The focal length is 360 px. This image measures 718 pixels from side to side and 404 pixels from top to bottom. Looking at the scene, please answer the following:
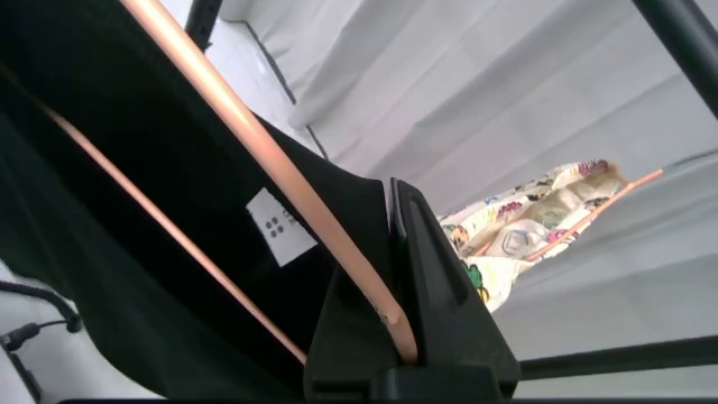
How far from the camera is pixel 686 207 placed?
0.78 m

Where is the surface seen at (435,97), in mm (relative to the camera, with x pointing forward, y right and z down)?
(1176, 259, -342)

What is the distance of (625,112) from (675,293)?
1.454 ft

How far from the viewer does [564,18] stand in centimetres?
84.7

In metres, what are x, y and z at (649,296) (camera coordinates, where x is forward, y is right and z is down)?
(0.884, 0.726, 0.234)

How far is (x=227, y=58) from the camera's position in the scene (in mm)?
1484

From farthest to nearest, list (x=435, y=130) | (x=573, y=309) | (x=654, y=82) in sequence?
(x=435, y=130) > (x=573, y=309) > (x=654, y=82)

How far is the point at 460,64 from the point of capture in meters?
1.08

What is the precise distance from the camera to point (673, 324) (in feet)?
2.87

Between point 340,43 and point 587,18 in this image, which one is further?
point 340,43

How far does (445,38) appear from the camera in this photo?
3.544 ft

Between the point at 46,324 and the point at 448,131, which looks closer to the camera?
the point at 46,324

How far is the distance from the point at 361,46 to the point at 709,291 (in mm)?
1164

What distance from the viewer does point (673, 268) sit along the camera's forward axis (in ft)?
2.72

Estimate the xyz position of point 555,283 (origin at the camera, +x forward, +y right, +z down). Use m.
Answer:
(1.026, 0.570, 0.231)

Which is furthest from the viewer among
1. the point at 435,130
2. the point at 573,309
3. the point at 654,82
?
the point at 435,130

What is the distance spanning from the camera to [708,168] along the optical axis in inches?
29.35

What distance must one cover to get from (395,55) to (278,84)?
594 mm

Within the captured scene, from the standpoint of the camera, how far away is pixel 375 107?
1350 mm

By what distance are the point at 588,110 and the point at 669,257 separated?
0.39 meters

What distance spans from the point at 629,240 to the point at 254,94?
1.36 m

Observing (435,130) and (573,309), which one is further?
(435,130)

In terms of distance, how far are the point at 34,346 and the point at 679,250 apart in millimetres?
1468
